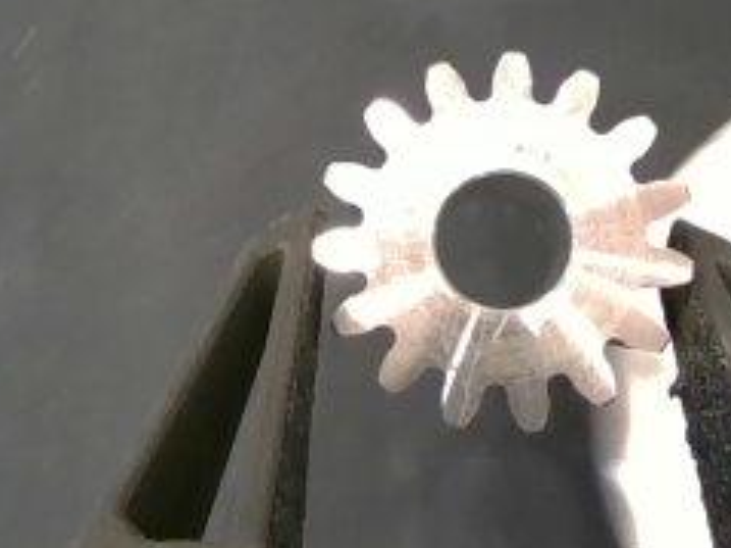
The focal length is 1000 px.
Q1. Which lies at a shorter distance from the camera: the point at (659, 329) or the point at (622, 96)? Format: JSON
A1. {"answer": "point at (659, 329)"}

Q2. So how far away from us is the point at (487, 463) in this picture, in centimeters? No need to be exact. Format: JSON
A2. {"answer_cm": 19}

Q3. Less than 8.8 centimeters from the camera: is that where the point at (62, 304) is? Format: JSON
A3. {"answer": false}

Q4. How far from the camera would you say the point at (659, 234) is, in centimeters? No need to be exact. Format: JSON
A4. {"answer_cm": 11}

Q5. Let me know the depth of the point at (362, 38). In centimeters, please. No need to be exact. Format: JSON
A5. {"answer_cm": 19}

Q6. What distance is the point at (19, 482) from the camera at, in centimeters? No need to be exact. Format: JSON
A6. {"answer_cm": 19}

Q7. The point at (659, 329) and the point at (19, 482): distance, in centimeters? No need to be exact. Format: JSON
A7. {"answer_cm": 14}

